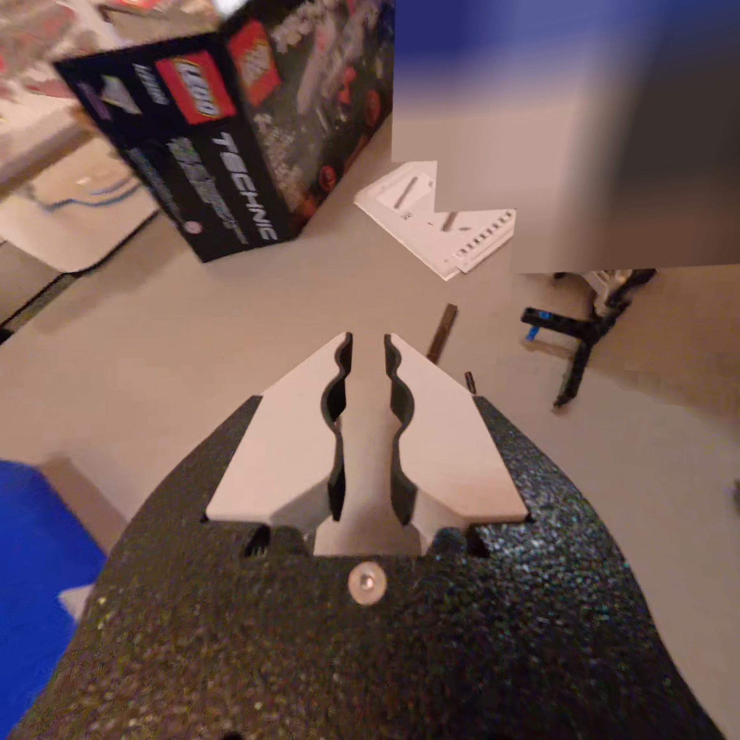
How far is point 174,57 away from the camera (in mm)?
166

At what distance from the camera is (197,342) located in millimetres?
253

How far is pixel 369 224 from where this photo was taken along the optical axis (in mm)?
289

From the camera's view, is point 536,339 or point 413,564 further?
point 536,339

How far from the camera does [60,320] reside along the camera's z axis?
0.271 m

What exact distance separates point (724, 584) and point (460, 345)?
0.193m

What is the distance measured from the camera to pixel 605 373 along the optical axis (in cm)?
21.7

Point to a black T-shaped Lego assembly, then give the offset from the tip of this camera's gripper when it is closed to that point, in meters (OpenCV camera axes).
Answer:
(590, 332), offset (0.133, -0.008, 0.035)

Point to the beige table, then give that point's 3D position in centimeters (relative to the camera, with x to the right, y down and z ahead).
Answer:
(200,360), at (-13.4, -0.7, 24.6)

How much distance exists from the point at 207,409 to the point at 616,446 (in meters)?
0.279

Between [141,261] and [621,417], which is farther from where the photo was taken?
[141,261]

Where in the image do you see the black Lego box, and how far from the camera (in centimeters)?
(224, 140), 20.5 centimeters

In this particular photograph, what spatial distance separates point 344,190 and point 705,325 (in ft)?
1.042

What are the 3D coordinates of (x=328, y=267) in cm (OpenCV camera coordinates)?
(-3.6, -9.0, 27.3)

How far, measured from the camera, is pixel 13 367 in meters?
0.256

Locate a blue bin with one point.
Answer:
(36,560)

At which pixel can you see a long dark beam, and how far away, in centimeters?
(442, 332), 23.5 centimeters

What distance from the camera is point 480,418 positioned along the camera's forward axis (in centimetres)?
8.8

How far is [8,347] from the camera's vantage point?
0.264 m

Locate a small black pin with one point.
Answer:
(471, 380)

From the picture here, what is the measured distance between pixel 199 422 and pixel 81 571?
97 mm

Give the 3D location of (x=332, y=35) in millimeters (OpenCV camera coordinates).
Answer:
(-28, -248, 230)

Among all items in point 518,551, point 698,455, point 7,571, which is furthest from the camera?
point 698,455
